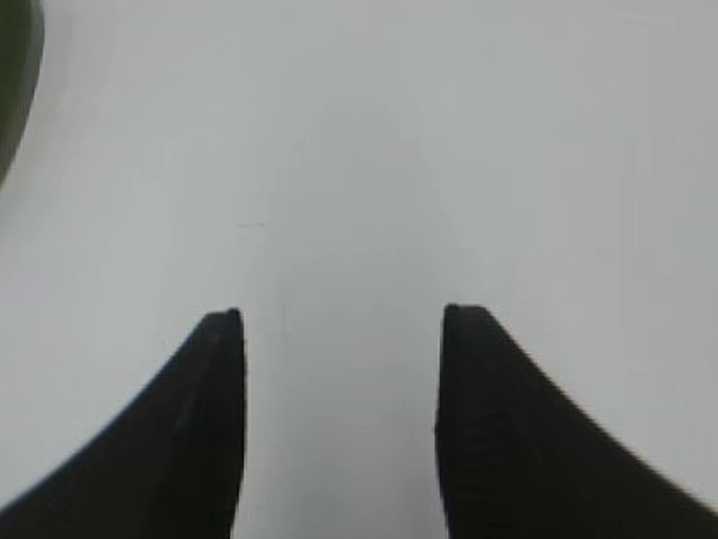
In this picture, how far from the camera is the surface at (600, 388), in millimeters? Around 342 millimeters
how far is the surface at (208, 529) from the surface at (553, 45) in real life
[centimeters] Around 38.9 centimeters
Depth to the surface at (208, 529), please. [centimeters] Around 9.2 centimeters
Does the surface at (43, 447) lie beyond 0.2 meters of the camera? Yes
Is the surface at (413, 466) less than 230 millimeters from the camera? No
